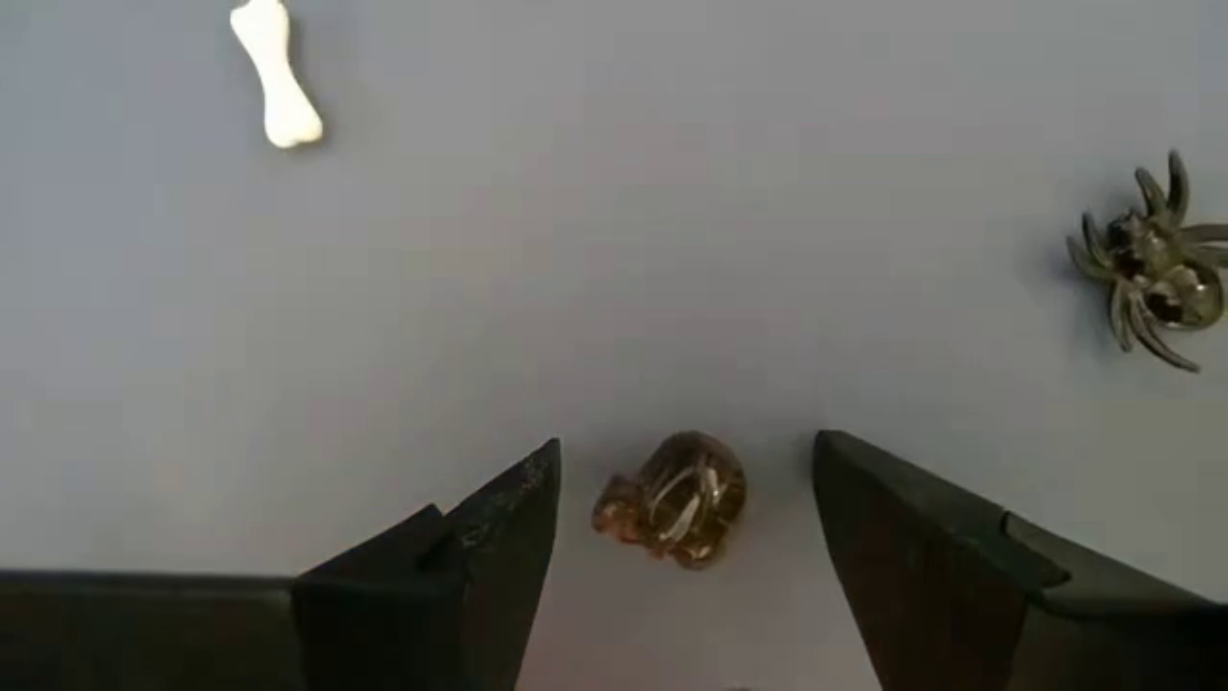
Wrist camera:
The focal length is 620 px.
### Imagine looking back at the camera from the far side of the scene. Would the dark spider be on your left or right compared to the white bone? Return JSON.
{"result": "left"}

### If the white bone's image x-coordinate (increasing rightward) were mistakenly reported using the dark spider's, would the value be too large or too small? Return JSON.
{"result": "too large"}

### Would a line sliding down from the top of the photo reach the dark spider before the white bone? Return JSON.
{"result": "no"}

